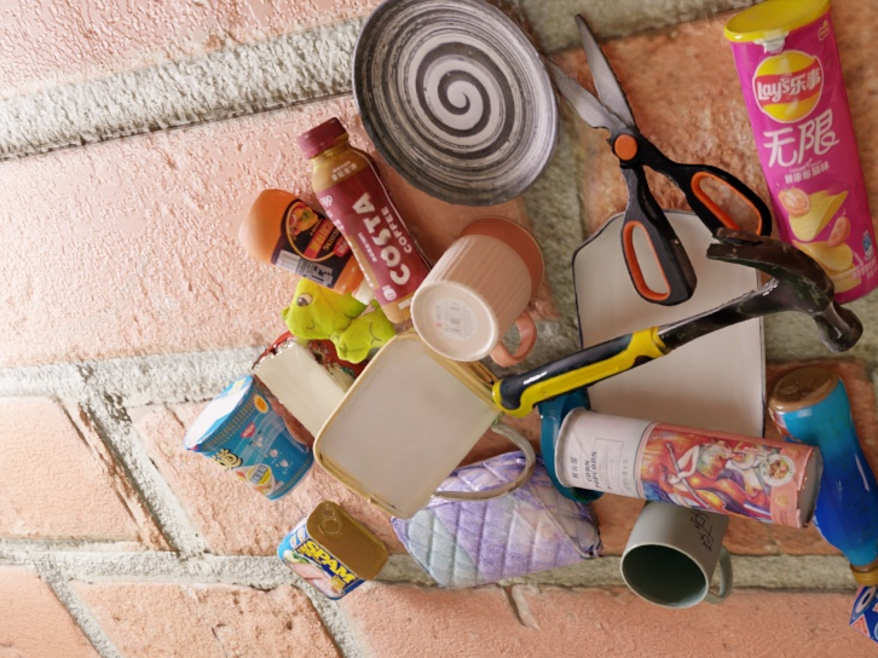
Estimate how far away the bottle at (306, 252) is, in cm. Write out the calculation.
Edge pixels: (239, 235), (374, 296)
Physical size across the view ≈ 13.3 cm
Apparent size = √((374 − 239)² + (296 − 235)²) = 148 px
Focal length ≈ 1110 px
Distance = focal length × physical size / apparent size = 1110 × 13.3 / 148 = 99.8 cm
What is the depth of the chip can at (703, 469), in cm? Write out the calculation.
Edge pixels: (555, 443), (818, 487)
Physical size across the view ≈ 22.4 cm
Apparent size = √((818 − 555)² + (487 − 443)²) = 267 px
Distance = focal length × physical size / apparent size = 1110 × 22.4 / 267 = 93.1 cm
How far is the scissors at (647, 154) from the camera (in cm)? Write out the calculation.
Edge pixels: (577, 25), (772, 224)
Physical size across the view ≈ 20.8 cm
Apparent size = √((772 − 577)² + (224 − 25)²) = 279 px
Distance = focal length × physical size / apparent size = 1110 × 20.8 / 279 = 82.8 cm
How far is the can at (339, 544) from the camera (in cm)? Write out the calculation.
Edge pixels: (300, 522), (366, 580)
Physical size across the view ≈ 10.1 cm
Apparent size = √((366 − 300)² + (580 − 522)²) = 88 px
Distance = focal length × physical size / apparent size = 1110 × 10.1 / 88 = 127.4 cm
